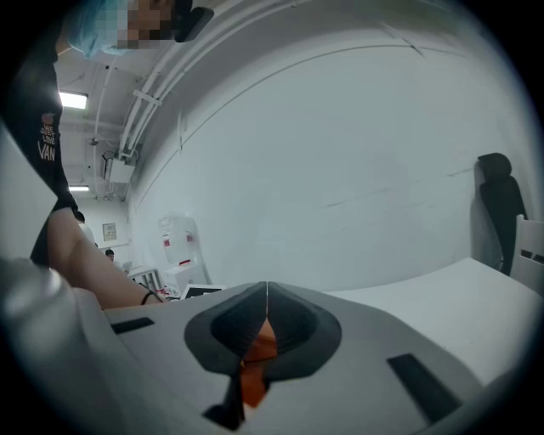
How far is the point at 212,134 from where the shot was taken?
93.2 cm

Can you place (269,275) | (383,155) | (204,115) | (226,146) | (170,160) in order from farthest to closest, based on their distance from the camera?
1. (170,160)
2. (204,115)
3. (226,146)
4. (269,275)
5. (383,155)

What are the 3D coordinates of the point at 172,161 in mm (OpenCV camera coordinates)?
(-1162, -664, 1230)

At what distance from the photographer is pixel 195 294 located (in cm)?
16.0

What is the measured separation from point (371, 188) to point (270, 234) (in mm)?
585

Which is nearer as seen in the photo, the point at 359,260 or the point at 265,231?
the point at 359,260

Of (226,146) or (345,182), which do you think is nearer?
(345,182)

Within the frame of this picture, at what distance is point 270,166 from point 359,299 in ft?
2.45

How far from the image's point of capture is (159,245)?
1.51 meters

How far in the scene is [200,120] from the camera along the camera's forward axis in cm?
100.5

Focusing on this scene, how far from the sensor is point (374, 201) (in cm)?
51.5

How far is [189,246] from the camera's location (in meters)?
1.01

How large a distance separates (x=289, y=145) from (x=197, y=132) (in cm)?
98.7

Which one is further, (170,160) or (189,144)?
(170,160)

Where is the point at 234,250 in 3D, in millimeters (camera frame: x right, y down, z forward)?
(-264, 234, 875)

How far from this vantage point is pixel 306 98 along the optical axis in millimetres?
608

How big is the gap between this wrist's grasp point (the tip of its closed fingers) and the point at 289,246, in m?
0.62

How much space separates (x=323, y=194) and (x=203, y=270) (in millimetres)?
1134

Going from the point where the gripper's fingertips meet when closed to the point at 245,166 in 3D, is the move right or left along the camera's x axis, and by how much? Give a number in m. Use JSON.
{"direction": "left", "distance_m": 0.165}

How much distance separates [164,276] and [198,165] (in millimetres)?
1030

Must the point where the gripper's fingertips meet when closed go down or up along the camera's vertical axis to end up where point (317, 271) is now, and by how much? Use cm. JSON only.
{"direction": "down", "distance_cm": 24.2}

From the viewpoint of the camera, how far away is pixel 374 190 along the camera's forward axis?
0.51 metres

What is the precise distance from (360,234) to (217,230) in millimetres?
933

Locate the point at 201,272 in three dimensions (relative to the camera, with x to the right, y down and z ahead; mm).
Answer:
(-619, 492, 1014)

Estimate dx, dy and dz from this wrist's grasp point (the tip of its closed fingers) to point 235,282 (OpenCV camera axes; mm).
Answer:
(-269, 443, 788)

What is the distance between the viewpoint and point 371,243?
52.9cm

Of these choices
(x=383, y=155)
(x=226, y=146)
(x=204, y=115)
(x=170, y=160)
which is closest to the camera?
(x=383, y=155)
